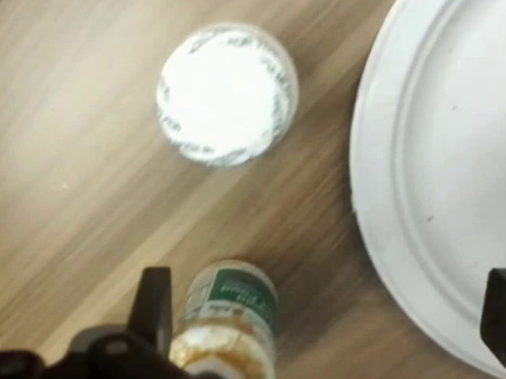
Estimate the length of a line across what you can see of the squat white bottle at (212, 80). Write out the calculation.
True size ≈ 4.0 cm
Edge pixels: (178, 46), (275, 143)
Size in the image = √((275 - 178)² + (143 - 46)²) = 137 px
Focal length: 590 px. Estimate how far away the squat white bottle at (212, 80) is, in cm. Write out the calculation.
Distance from the camera = focal length · true size / size in the image = 590 · 4.0 / 137 = 17.2 cm
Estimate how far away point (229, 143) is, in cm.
17.3
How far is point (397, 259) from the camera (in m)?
0.241
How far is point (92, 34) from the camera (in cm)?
25.2
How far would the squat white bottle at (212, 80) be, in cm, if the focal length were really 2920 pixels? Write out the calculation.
Distance from the camera = focal length · true size / size in the image = 2920 · 4.0 / 137 = 85.3 cm
